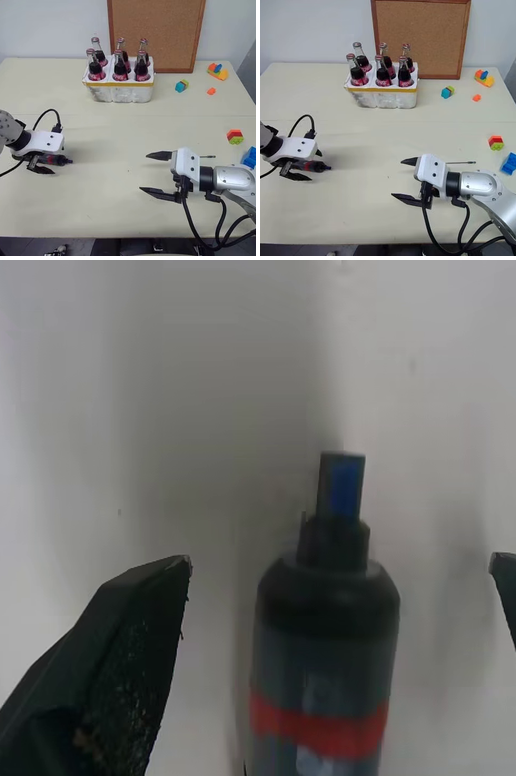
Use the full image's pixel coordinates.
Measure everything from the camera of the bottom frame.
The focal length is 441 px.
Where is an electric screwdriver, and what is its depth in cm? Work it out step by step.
Pixel: (324, 695)
Endpoints: (254, 619), (398, 630)
Apparent size = sqrt((398 - 254)^2 + (630 - 619)^2) = 144 px
Real size ≈ 3.1 cm
Depth = focal length * real size / apparent size = 441 * 3.1 / 144 = 9.5 cm
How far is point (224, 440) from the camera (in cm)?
10.4
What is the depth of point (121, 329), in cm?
9.9
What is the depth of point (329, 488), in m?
0.090
